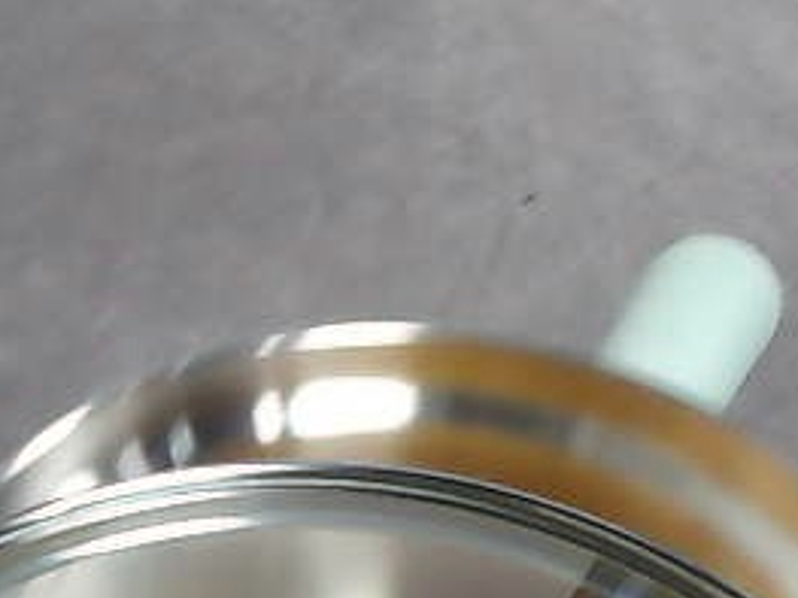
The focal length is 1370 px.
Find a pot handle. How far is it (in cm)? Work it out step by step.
Position in the image: (693, 329)
Edges: (638, 284), (761, 351)
Apparent span = √((761 − 638)² + (351 − 284)²) = 140 px
Real span ≈ 3.0 cm
Depth = focal length × real span ÷ apparent span = 1370 × 3.0 ÷ 140 = 29.4 cm
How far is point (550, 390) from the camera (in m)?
0.250
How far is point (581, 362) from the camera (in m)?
0.251
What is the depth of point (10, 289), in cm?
48.1
